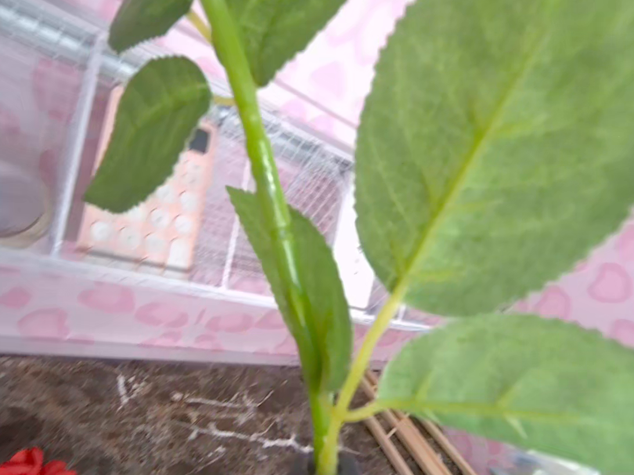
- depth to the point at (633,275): 68 centimeters
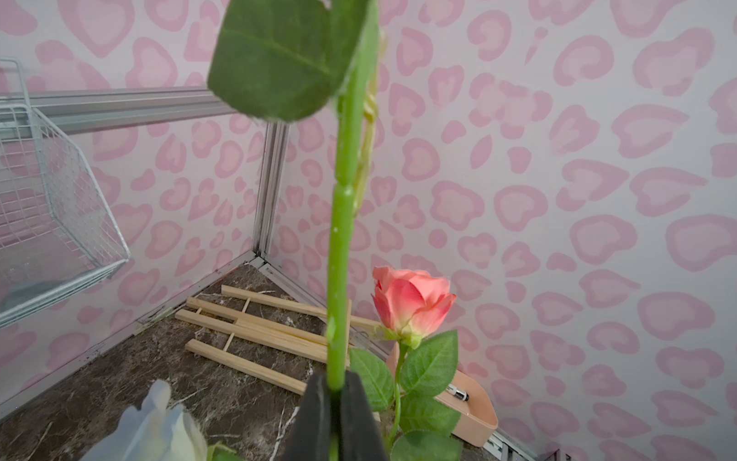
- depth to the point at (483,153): 50 centimeters
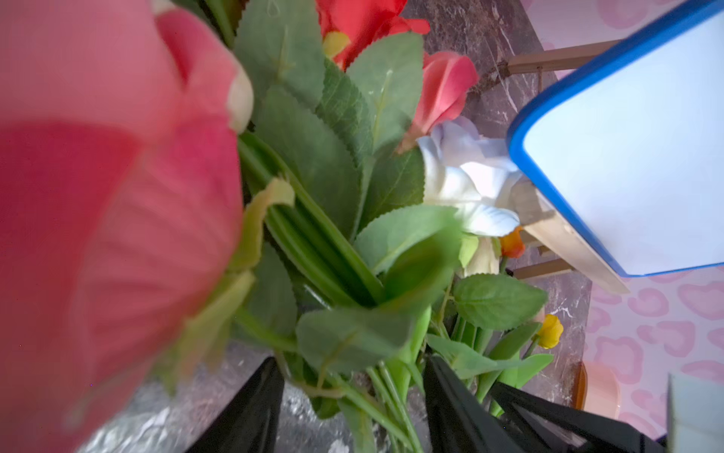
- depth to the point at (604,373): 50 centimeters
